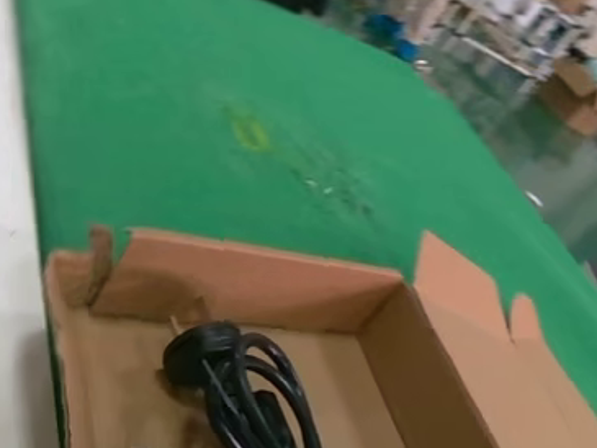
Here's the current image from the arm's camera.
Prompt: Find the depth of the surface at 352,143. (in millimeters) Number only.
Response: 619

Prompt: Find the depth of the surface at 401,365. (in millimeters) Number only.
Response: 376

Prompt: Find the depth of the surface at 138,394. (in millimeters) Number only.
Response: 290

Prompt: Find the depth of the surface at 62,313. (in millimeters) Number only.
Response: 255

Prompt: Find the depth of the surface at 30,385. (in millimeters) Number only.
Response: 274

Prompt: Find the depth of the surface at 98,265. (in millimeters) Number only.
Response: 285

